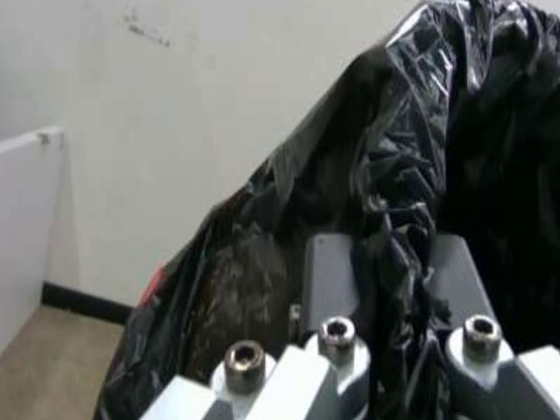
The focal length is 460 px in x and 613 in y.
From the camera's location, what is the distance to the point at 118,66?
136.9 cm

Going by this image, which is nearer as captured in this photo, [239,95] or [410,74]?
[410,74]

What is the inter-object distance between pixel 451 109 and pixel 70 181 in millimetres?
1407

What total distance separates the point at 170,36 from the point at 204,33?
0.312 feet

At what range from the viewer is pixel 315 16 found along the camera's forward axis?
1.393 meters

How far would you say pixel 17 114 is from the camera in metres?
1.359

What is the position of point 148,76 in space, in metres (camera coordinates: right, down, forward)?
(-0.372, -0.290, 1.379)

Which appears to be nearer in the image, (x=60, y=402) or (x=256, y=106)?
(x=60, y=402)

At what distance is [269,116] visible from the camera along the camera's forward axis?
1.430 metres

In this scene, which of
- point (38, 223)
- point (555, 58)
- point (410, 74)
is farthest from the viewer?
point (38, 223)

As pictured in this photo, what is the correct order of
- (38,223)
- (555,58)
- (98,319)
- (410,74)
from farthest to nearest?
(98,319)
(38,223)
(555,58)
(410,74)

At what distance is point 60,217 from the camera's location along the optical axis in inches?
55.45

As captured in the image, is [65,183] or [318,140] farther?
[65,183]

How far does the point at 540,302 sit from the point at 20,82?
1.442 meters

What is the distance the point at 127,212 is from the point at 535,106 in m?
1.367

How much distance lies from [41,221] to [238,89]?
596 mm

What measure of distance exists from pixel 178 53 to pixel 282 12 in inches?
12.52

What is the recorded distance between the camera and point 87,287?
1.444 m

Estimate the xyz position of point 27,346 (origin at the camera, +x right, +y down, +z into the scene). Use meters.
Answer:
(-0.637, 0.261, 1.238)

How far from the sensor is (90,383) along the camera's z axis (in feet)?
3.849

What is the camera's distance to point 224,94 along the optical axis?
4.619 feet

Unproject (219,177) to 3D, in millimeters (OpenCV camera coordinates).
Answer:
(-181, -77, 1442)

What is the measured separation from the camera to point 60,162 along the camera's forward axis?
1.357 m
